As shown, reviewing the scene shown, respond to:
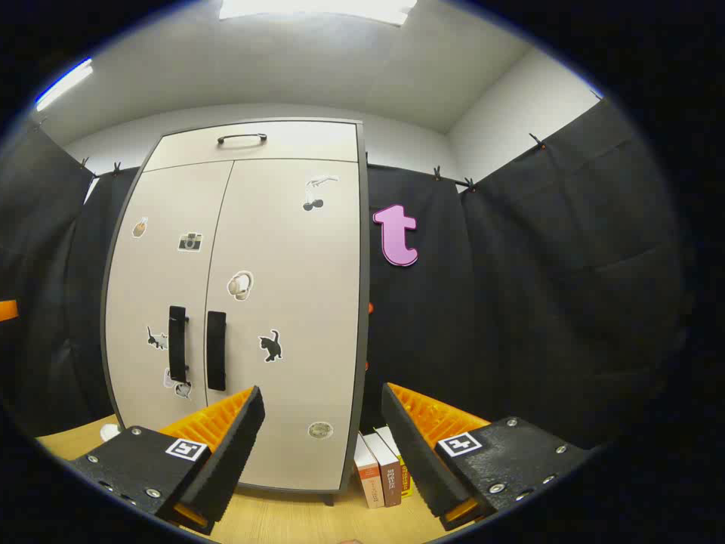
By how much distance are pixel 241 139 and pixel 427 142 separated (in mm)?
2690

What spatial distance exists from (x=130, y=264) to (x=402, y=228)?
3.556ft

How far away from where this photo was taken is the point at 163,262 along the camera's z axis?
336 mm

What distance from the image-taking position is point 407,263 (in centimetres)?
111.0

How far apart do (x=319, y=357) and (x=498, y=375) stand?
35.61 inches

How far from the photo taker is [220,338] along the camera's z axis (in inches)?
12.31

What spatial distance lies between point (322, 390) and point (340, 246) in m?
0.274

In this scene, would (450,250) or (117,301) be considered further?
(450,250)

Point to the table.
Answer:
(287, 521)

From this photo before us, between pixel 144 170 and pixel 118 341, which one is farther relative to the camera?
pixel 144 170

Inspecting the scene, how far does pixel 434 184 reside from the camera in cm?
130.7

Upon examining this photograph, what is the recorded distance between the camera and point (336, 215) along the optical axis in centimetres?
42.1

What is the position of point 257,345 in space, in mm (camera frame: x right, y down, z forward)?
(-165, 135, 345)

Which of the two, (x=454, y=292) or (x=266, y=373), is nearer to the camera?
(x=266, y=373)

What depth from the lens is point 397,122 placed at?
2.369 metres

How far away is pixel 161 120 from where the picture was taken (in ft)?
4.313

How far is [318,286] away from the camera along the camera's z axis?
38.5 cm

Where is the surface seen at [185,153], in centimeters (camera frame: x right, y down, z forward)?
(-39.8, -33.1, 39.3)
